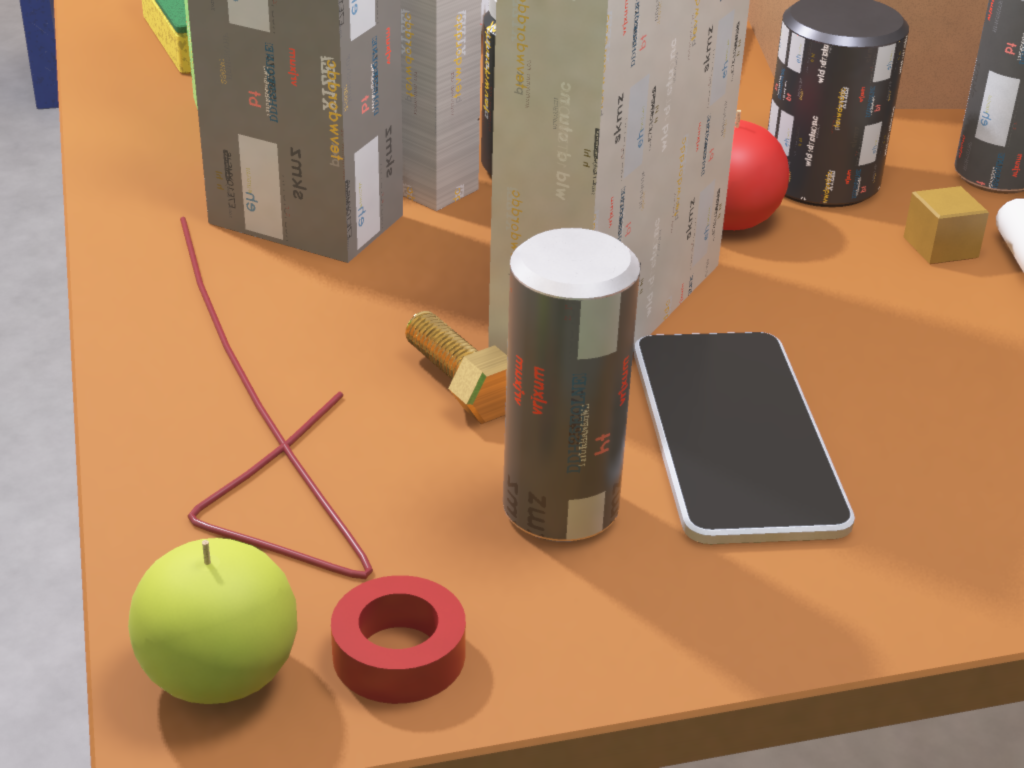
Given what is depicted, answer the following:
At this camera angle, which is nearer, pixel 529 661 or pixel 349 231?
pixel 529 661

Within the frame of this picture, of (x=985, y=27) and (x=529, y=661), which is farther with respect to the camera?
(x=985, y=27)

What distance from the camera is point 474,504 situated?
71.8 centimetres

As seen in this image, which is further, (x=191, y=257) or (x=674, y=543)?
(x=191, y=257)

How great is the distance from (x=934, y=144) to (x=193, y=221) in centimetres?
48.4

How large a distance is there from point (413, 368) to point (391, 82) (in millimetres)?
176

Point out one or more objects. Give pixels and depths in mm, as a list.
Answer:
- can (836, 97): 917 mm

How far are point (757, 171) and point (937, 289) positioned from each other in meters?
0.121

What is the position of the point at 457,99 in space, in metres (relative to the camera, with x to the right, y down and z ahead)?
(-0.032, -0.166, 0.916)

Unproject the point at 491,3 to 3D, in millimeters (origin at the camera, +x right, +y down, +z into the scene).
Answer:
(-12, -223, 921)

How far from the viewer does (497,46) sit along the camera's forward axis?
2.310ft

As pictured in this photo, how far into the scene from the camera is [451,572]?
68.0cm

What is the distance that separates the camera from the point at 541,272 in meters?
0.628

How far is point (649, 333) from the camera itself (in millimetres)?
836

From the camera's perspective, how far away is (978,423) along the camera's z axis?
30.76 inches

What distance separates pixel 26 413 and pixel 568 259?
5.951ft

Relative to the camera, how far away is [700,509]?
70.7 centimetres

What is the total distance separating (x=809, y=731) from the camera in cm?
64.1
